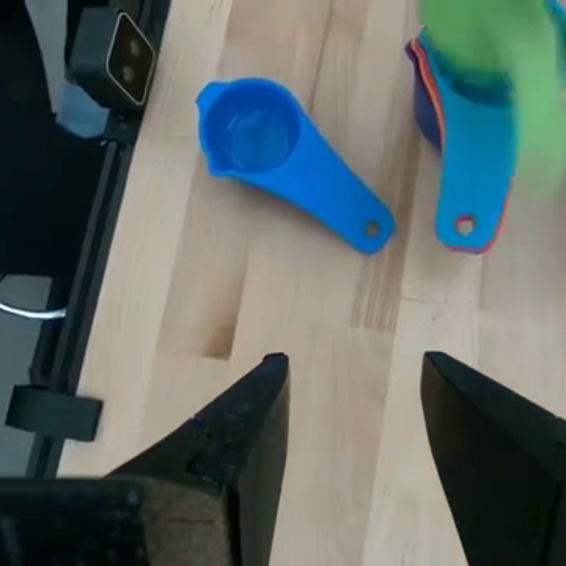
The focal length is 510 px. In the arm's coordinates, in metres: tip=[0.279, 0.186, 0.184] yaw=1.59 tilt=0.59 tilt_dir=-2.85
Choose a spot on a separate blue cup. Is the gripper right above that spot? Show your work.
Separate blue cup: at (264, 147)
Spot straight below the gripper: (380, 386)
Offset right in the image ≈ -0.067 m
Offset up in the image ≈ 0.147 m
Image right, in the arm's axes = (cos(yaw), sin(yaw)) = (cos(1.59), sin(1.59)) = (-0.019, 1.000)
Image up, in the arm's axes = (-sin(yaw), cos(yaw)) = (-1.000, -0.019)
Move = offset right × image right + offset up × image up = -0.067 × (-0.019, 1.000) + 0.147 × (-1.000, -0.019) = (-0.146, -0.070) m
Target = tip + move = (0.279, 0.186) + (-0.146, -0.070) = (0.133, 0.116) m
Distance to move = √((-0.146)² + (-0.070)²) = 0.162 m
Lined up (within 0.02 m)? 0.162 ≥ 0.02, so no
